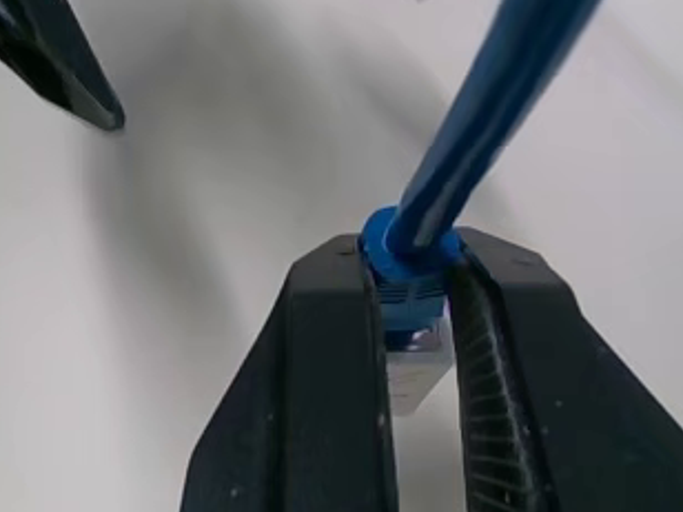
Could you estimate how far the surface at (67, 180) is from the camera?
The surface at (67, 180) sits about 24.1 cm away.
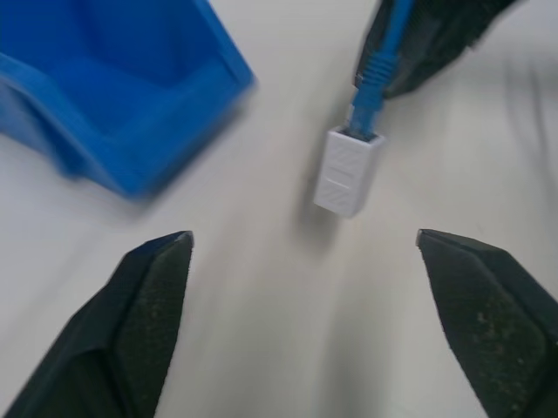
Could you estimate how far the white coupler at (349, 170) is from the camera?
The white coupler at (349, 170) sits about 14.3 cm away.
